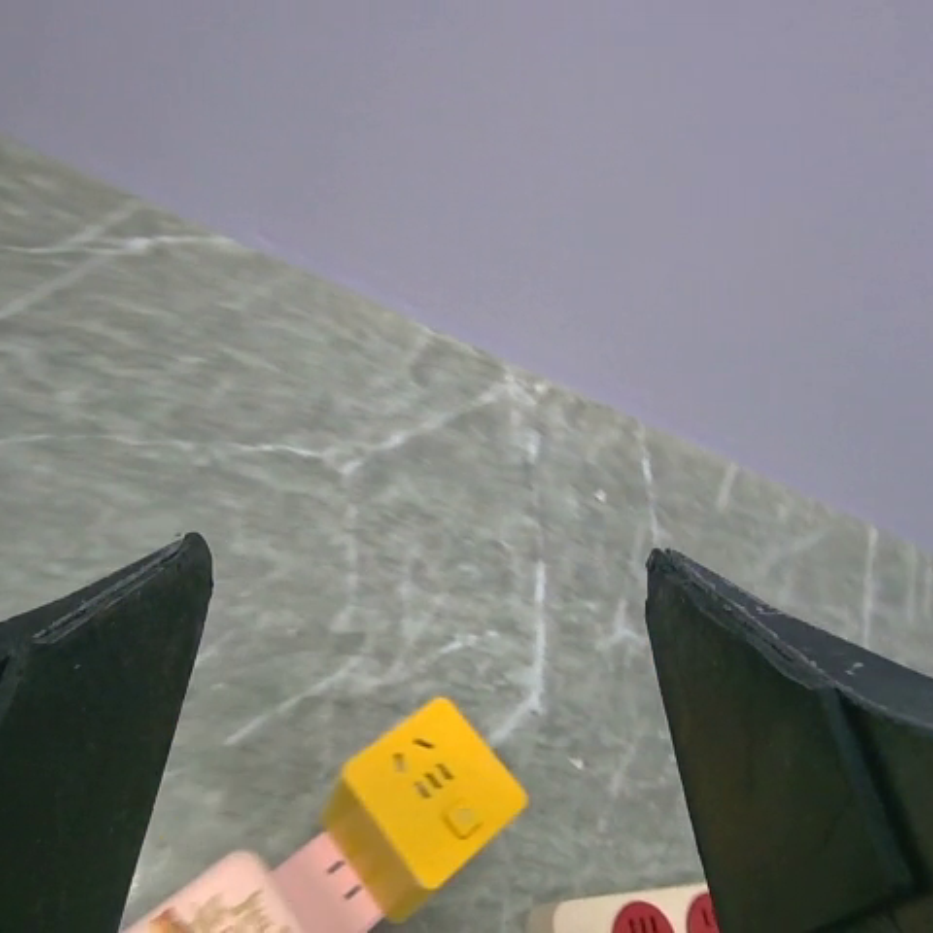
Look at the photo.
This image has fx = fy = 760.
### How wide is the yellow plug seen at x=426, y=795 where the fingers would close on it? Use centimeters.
About 7.8cm, judging by the image.

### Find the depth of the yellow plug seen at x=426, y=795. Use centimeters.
Roughly 30.7cm.

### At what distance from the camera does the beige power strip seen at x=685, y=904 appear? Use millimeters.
It's roughly 387mm from the lens.

